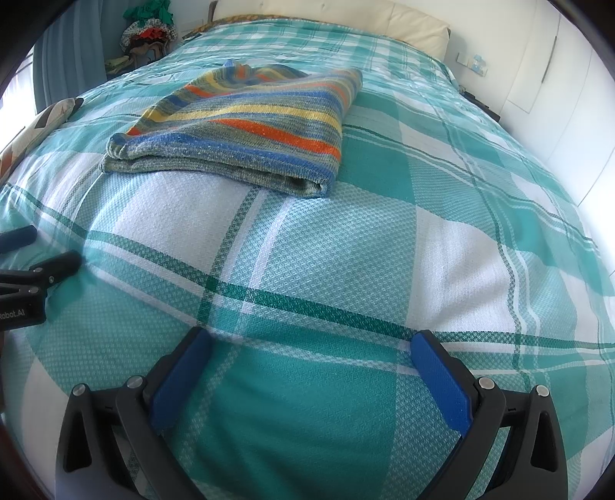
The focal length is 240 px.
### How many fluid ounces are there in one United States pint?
16 fluid ounces

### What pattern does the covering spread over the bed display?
It displays a plaid pattern of teal, green and white bands.

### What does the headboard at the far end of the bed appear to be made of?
Cream padded leather or similar upholstery

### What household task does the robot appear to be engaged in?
Folding laundry

### Distance, the plaid bedsheet seen at column 346, row 250 to the folded striped sweater seen at column 246, row 127, in m?
0.101 metres

### Which one is more distant from the lens: the folded striped sweater seen at column 246, row 127 or the plaid bedsheet seen at column 346, row 250?
The folded striped sweater

### depth from camera for the surface at column 328, row 161
(Unit: m)
0.130 metres

